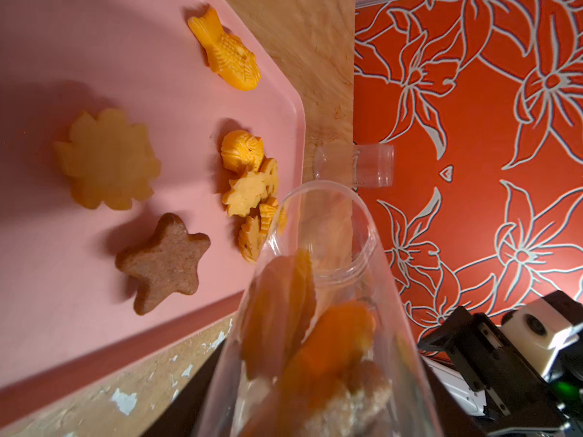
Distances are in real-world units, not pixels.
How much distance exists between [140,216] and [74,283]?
1.61 inches

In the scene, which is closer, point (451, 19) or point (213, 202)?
point (213, 202)

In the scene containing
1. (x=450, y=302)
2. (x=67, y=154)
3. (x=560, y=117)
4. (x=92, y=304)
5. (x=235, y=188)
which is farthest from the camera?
(x=450, y=302)

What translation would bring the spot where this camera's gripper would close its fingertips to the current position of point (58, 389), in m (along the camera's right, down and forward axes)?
(-0.106, 0.020, 0.018)

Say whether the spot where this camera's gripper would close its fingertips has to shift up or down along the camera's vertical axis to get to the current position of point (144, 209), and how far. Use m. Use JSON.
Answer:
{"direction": "up", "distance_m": 0.053}

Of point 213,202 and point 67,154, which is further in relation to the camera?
point 213,202

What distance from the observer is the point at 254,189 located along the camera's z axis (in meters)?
0.215

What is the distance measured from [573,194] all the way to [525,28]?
0.389 meters

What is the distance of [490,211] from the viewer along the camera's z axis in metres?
0.628

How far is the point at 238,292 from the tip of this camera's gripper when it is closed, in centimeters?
15.0

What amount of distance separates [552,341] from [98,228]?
37.1cm

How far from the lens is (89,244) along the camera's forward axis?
0.126m

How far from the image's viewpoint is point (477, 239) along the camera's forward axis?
66.0 cm

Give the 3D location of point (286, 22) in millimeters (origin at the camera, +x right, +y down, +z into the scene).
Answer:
(-6, -220, 287)

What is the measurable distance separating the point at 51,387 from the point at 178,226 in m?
0.080

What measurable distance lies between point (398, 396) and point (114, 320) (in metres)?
0.142

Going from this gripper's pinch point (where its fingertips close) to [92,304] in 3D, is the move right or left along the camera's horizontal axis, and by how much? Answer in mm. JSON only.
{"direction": "left", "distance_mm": 105}

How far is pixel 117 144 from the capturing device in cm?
12.0

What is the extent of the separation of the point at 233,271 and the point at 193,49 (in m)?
0.162

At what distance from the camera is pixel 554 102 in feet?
1.703

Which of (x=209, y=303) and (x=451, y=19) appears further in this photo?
(x=451, y=19)

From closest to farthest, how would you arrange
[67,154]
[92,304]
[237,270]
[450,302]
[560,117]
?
[67,154] < [92,304] < [237,270] < [560,117] < [450,302]

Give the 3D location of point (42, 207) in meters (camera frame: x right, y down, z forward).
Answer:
(-0.103, -0.004, 0.110)

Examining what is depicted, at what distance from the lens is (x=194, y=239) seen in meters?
0.158

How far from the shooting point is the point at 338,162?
1.301 ft

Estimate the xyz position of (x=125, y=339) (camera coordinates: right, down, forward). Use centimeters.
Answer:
(-9.1, 6.2, 14.5)

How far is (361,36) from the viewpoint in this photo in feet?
2.198
